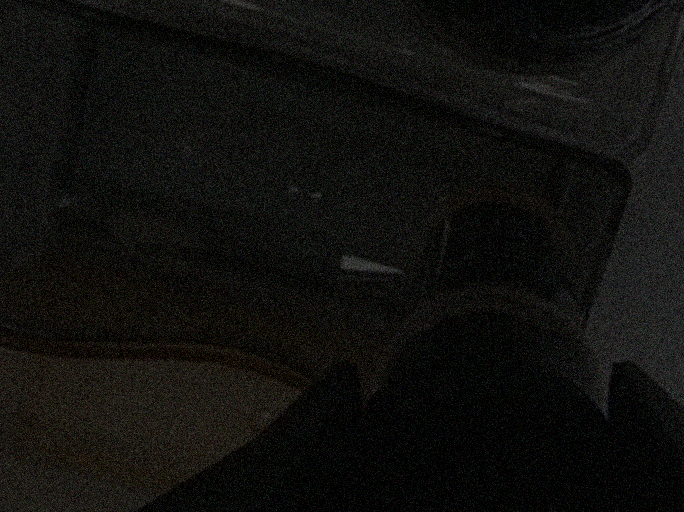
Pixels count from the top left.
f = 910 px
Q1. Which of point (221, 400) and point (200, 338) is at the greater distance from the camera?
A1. point (221, 400)

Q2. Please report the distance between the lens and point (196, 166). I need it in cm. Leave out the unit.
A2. 27.7

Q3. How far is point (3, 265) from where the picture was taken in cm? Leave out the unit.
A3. 25.9

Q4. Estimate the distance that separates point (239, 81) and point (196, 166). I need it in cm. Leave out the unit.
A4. 2.9

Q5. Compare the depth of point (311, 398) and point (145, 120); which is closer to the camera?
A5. point (311, 398)

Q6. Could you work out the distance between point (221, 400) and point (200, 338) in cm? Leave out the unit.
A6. 6.0

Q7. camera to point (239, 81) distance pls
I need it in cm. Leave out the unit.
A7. 26.8

